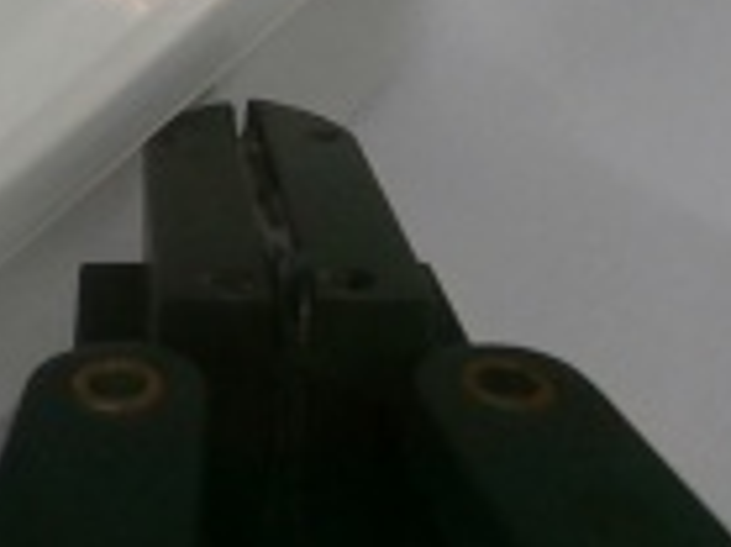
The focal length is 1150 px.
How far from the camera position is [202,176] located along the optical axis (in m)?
0.101

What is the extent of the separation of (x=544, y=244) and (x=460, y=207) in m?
0.011

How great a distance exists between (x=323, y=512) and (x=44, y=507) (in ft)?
0.084

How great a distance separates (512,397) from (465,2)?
95mm

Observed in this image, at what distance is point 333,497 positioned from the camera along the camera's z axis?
0.268 ft

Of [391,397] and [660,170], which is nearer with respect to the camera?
[391,397]

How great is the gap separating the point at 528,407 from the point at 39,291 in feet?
0.302

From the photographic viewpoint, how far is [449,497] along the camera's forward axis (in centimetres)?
6.9

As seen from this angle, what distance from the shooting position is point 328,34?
0.519 feet

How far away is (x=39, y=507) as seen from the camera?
0.199ft

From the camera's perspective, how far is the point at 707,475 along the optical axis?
5.73 inches

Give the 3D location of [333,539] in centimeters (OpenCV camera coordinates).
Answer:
(-0.3, 1.8, 8.2)

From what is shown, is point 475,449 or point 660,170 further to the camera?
point 660,170

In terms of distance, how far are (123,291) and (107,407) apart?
21 millimetres

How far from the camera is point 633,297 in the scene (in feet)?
0.493

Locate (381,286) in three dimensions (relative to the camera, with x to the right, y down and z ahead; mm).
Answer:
(1, 1, 82)

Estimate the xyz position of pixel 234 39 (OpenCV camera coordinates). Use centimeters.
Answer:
(-1.8, -3.2, 15.6)

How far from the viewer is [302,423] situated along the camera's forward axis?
80mm

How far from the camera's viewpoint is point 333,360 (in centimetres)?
8.0
